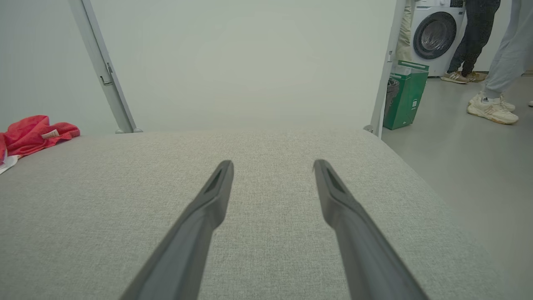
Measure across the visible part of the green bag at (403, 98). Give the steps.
Actual size ≈ 41.4 cm
Edges: (396, 128), (412, 62)
Size in pixels = sqrt((412 - 396)^2 + (128 - 62)^2) = 68 px
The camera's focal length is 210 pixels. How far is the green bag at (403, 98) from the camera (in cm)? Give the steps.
Depth = focal length * actual size / size in pixels = 210 * 41.4 / 68 = 127.9 cm
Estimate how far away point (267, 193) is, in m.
0.280
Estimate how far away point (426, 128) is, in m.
1.372
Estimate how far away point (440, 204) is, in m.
0.274
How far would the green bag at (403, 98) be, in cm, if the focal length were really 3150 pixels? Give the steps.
Depth = focal length * actual size / size in pixels = 3150 * 41.4 / 68 = 1917.8 cm
